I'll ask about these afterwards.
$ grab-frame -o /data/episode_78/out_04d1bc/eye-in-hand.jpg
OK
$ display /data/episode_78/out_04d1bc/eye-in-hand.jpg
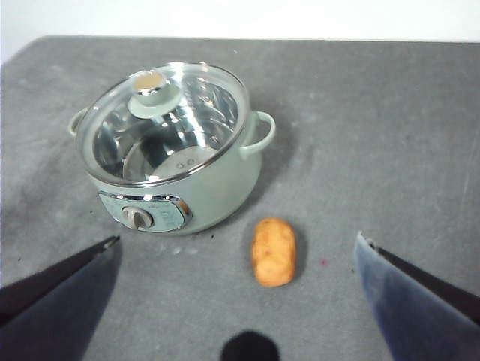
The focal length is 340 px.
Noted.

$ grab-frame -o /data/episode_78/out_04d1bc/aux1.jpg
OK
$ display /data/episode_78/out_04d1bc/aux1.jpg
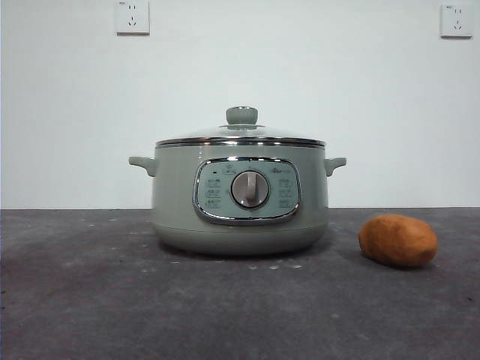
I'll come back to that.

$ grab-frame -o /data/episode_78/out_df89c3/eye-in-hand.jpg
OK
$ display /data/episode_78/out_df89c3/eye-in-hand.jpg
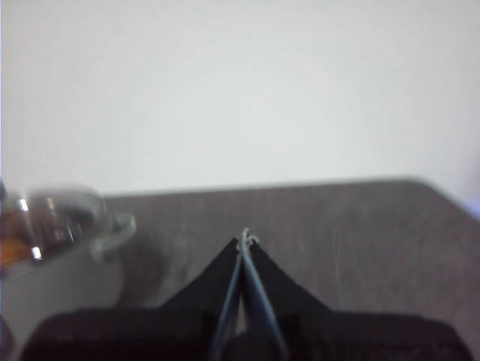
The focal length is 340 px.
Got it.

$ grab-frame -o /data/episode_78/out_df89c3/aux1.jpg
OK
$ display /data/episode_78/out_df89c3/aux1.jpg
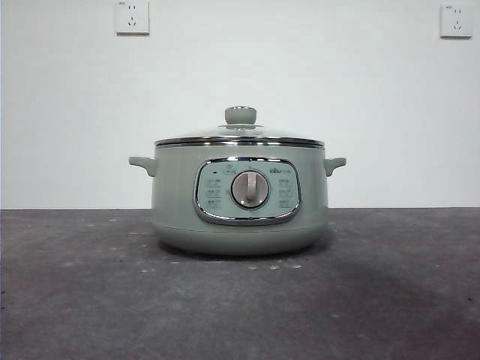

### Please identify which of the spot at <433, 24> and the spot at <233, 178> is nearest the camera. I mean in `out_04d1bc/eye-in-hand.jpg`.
spot at <233, 178>

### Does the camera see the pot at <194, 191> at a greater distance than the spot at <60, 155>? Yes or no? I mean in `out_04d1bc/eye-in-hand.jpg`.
no

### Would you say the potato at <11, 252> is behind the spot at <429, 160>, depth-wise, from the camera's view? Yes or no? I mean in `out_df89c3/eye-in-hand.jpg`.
no

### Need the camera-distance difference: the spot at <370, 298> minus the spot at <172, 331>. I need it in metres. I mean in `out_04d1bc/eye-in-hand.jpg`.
-0.290

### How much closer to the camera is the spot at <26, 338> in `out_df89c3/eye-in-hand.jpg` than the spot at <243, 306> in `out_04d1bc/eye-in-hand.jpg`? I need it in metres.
0.107

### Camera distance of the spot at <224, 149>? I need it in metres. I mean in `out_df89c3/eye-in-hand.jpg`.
0.776

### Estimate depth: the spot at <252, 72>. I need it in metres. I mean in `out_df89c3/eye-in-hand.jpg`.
0.700

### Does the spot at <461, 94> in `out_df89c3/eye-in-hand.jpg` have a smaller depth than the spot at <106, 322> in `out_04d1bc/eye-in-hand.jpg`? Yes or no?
no

